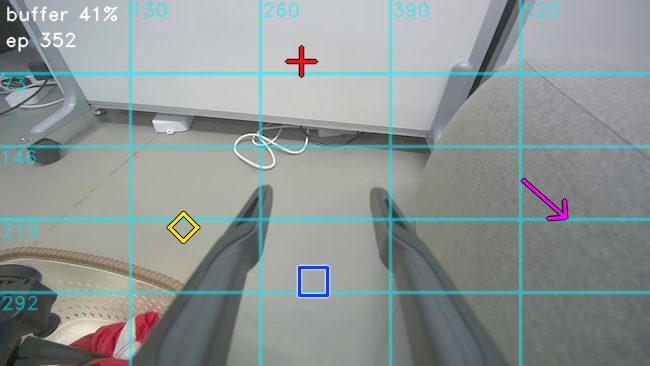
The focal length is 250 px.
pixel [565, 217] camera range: 4.9 inches.
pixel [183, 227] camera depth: 18.5 inches.
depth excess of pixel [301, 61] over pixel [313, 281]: 4.8 inches.
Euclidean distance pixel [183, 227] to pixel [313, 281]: 10.6 inches.
